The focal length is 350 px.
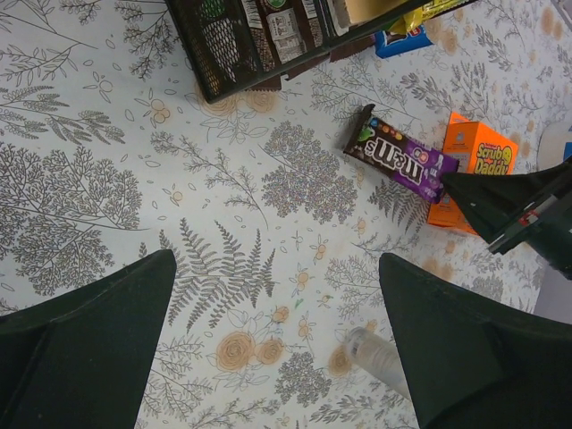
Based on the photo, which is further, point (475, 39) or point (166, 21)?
point (475, 39)

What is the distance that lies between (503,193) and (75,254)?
15.47 inches

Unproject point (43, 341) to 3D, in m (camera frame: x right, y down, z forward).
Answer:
(-0.047, 0.025, 0.069)

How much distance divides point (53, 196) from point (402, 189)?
14.19 inches

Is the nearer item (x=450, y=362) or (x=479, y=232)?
(x=450, y=362)

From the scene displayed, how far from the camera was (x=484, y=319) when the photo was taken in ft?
0.250

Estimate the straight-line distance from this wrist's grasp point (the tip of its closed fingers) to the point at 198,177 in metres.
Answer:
0.166

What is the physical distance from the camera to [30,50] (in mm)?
223

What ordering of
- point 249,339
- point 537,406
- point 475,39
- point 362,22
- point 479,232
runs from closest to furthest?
point 537,406 → point 362,22 → point 249,339 → point 479,232 → point 475,39

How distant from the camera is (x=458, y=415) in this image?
3.32 inches

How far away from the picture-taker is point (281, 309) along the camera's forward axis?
0.358 meters

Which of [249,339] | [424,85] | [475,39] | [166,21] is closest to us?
[166,21]

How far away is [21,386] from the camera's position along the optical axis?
64 millimetres

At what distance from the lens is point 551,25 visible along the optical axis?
21.93 inches

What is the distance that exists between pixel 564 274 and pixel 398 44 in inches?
10.92

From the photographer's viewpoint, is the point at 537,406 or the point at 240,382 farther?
the point at 240,382

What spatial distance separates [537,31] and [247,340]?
62.6 cm

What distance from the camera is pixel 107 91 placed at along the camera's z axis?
24.9 cm

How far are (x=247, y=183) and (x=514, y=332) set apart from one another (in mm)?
268

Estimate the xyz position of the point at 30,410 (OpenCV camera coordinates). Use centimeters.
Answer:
(-4.9, 3.8, 6.9)

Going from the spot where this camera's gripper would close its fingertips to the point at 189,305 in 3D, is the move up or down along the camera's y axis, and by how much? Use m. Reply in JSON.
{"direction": "down", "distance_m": 0.058}

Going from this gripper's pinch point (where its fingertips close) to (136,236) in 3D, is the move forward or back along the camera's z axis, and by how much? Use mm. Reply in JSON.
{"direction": "forward", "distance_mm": 124}

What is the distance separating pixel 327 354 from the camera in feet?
1.318

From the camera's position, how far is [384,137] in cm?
36.4

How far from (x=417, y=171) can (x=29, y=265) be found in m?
0.360

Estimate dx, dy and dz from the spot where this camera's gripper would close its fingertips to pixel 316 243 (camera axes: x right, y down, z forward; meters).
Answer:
(0.041, 0.009, 0.220)

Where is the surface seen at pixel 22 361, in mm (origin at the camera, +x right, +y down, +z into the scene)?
(-47, 26, 63)
